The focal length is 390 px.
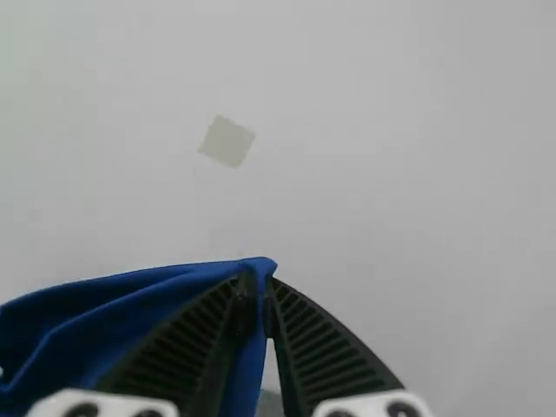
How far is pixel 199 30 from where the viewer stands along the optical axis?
1.195ft

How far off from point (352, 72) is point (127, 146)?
0.23 meters

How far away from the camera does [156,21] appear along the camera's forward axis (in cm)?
35.8

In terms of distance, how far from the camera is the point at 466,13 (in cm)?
40.3

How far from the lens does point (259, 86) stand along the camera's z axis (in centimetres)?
37.7

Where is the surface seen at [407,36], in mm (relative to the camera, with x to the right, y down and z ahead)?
(121, -173, 395)

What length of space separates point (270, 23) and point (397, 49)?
0.424 ft

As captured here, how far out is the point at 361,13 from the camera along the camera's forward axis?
15.20 inches

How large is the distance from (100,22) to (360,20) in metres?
0.24

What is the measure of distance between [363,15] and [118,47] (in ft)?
0.77

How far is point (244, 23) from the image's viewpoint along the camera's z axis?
0.37 metres

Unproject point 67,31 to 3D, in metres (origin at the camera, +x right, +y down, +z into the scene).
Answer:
(-0.194, -0.157, 0.346)

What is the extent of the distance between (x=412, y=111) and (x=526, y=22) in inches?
6.26

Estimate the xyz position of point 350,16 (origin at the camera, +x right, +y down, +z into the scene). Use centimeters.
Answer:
(6.3, -18.8, 38.5)

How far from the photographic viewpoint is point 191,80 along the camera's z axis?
366 mm

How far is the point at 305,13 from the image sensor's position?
0.38 meters

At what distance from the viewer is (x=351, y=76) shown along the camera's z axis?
390 mm

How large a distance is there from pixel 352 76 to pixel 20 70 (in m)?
0.30
